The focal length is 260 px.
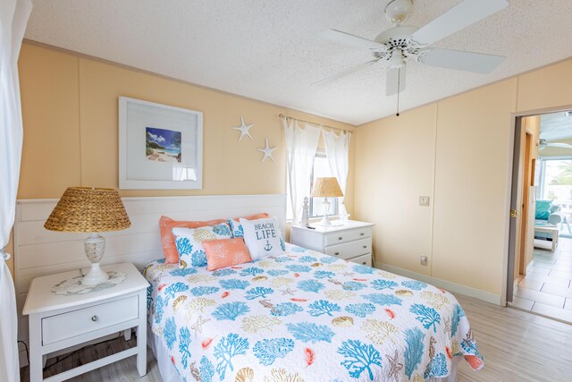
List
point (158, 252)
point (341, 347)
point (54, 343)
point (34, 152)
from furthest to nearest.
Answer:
point (158, 252), point (34, 152), point (54, 343), point (341, 347)

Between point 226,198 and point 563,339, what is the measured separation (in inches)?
131

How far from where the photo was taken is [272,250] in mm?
2484

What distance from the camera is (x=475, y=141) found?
3031 millimetres

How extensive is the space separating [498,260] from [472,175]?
977 mm

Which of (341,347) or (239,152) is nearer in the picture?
(341,347)

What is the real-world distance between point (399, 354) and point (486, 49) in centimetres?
246

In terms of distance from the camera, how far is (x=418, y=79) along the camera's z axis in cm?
271

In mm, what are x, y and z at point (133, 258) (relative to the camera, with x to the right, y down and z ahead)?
(-1309, 576, 2248)

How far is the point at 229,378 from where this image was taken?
3.48 feet

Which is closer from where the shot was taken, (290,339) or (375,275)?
(290,339)

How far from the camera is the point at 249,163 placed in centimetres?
309

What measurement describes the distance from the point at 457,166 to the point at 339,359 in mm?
2985

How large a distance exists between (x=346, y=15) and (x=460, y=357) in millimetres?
2433

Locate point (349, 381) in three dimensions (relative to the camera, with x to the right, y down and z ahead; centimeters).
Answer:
(24, 72, 98)

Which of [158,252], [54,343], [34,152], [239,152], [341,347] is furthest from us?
[239,152]

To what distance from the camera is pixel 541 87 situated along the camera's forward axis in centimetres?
260

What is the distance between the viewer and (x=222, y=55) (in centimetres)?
217

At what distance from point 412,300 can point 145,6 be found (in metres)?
2.40

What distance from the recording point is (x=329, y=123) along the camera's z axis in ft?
12.8

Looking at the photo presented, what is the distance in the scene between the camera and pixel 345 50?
2141mm

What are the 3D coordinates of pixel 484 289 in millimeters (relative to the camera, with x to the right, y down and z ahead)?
(2272, 1123, 2990)

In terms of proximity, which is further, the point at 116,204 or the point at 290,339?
the point at 116,204
